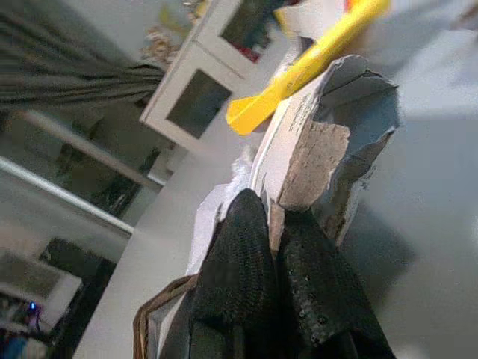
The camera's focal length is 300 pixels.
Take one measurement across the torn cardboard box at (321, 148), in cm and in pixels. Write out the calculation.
Real size ~ 5.1 cm
Edges: (274, 242), (367, 61)
Size in pixels = sqrt((367 - 274)**2 + (242 - 61)**2) = 203 px
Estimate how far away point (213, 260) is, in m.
0.067
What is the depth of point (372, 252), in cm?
10.9
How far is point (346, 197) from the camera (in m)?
0.107
